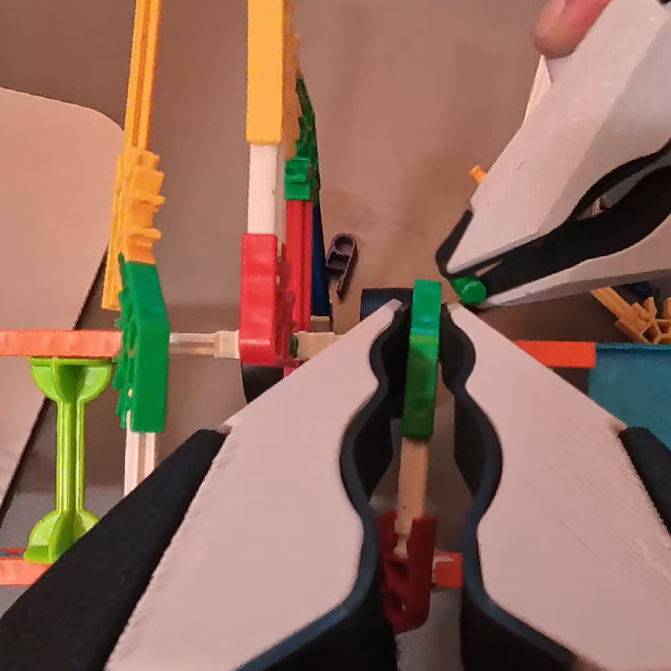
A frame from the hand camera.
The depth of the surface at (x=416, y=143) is 10 in.
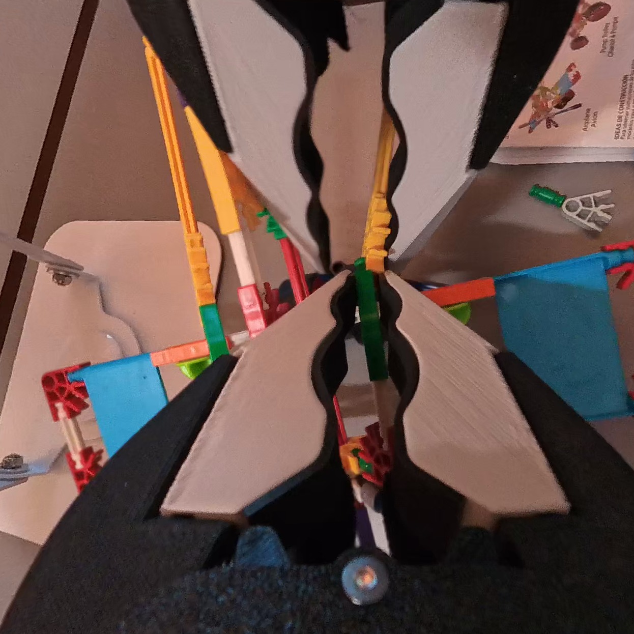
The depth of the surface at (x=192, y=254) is 6 in.
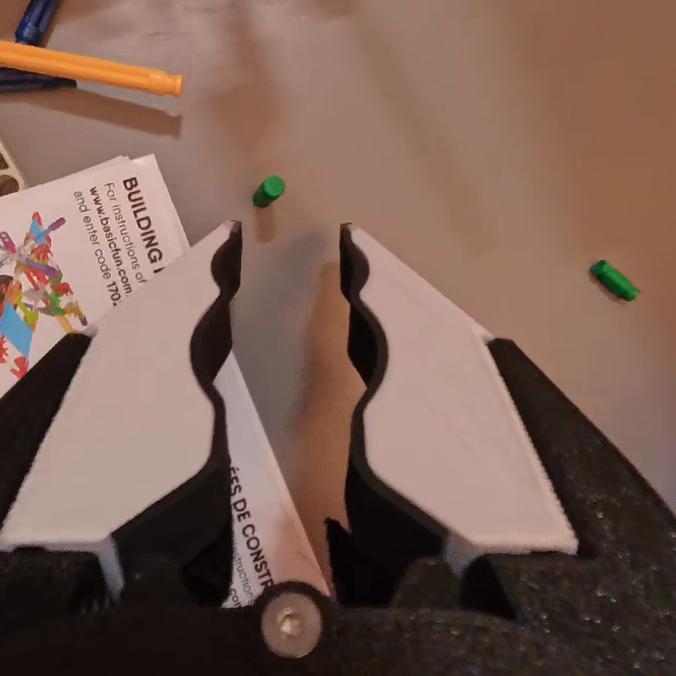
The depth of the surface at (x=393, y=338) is 4 in.
